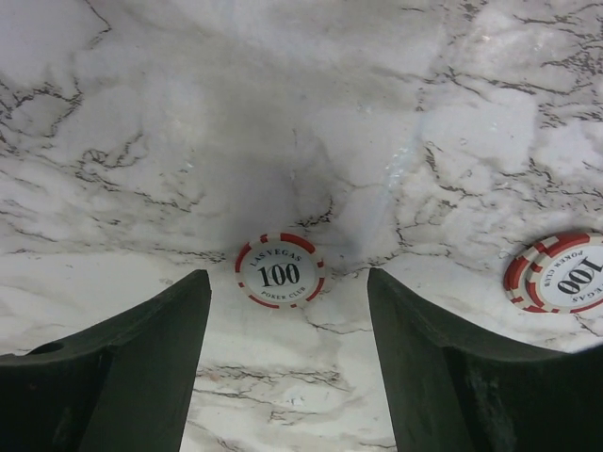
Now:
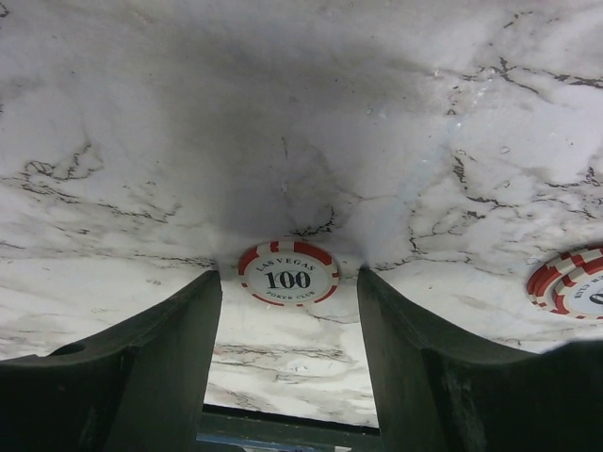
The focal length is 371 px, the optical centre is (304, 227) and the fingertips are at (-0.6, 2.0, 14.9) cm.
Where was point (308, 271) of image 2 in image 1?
[295, 262]
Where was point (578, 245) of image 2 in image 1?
[538, 236]
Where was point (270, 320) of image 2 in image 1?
[270, 330]
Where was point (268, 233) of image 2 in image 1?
[276, 223]
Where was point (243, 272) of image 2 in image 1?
[239, 269]
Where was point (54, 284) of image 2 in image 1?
[71, 285]
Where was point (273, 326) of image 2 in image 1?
[273, 338]
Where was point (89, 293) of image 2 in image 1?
[102, 296]
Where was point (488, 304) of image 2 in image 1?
[472, 307]
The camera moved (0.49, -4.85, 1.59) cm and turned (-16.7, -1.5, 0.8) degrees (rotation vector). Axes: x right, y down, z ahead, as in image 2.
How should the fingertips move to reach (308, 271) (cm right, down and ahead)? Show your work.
Match in image 1: (295, 262)
Lens distortion: small
With the camera's turn undone = (295, 262) rotated by (16.7, 1.5, -0.8) degrees = (304, 153)
Parallax in y = 153 - 271 = -118 px
Pixels from centre = 153 - 227 = -74 px
Depth = (focal length · move down - pixels from centre · move ahead) / parallax = (371 · (-4.85) - (-74) · 1.59) / (-118) = (-1799.35 - (-117.66)) / (-118) = -1681.69 / (-118) = 14.3 cm
Right of the camera = (x - centre x) · depth / focal length = (308 - 304) · 14.3 / 371 = 0.2 cm
Down from the camera = (y - centre y) · depth / focal length = (271 - 227) · 14.3 / 371 = 1.7 cm
From the fingertips = (right, down, depth) - fingertips = (0.2, 1.7, 14.3) - (-0.6, 2.0, 14.9) = (0.8, -0.3, -0.6) cm
Between the fingers? yes
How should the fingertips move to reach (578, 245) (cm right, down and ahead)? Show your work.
Match in image 1: (538, 236)
Lens distortion: small
With the camera's turn undone = (538, 236) rotated by (16.7, 1.5, -0.8) degrees = (561, 121)
Parallax in y = 121 - 245 = -124 px
Pixels from centre = 121 - 227 = -106 px
Depth = (focal length · move down - pixels from centre · move ahead) / parallax = (371 · (-4.85) - (-106) · 1.59) / (-124) = (-1799.35 - (-168.54)) / (-124) = -1630.81 / (-124) = 13.2 cm
Right of the camera = (x - centre x) · depth / focal length = (578 - 304) · 13.2 / 371 = 9.7 cm
Down from the camera = (y - centre y) · depth / focal length = (245 - 227) · 13.2 / 371 = 0.6 cm
From the fingertips = (right, down, depth) - fingertips = (9.7, 0.6, 13.2) - (-0.6, 2.0, 14.9) = (10.3, -1.4, -1.7) cm
Between the fingers? no
